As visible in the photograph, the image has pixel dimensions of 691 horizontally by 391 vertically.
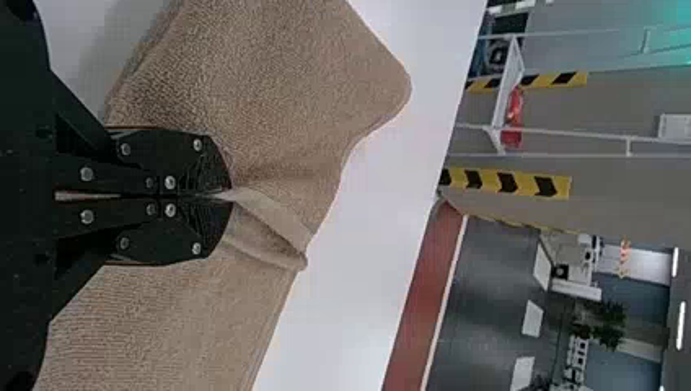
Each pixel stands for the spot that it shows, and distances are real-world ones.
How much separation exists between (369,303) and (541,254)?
683.6 centimetres

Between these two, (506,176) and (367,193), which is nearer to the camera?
(367,193)

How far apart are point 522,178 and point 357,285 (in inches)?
70.63

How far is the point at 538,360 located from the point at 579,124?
7114 mm

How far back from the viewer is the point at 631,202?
1642mm

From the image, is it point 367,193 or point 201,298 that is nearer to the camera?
point 201,298

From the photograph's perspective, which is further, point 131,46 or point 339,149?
point 339,149

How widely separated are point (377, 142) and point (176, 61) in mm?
213

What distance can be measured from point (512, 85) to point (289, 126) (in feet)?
6.314

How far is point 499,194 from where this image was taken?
2050 millimetres

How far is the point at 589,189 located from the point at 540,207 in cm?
36.8

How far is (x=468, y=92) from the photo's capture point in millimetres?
2250

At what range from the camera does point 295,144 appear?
25.0cm

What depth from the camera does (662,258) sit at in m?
10.379

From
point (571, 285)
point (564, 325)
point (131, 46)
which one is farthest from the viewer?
point (564, 325)

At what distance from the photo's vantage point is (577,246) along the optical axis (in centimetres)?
725.3

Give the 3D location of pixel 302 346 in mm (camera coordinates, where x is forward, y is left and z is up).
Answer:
(308, 42, -133)

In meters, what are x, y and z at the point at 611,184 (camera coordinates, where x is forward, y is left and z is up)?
(1.651, -1.229, 0.043)

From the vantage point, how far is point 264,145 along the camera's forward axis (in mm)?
230

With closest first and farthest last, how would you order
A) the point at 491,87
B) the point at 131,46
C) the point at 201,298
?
1. the point at 131,46
2. the point at 201,298
3. the point at 491,87

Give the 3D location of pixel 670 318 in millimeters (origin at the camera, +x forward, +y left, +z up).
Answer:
(10001, -9097, -3544)

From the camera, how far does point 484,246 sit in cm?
352.4

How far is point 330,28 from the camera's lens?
248 mm
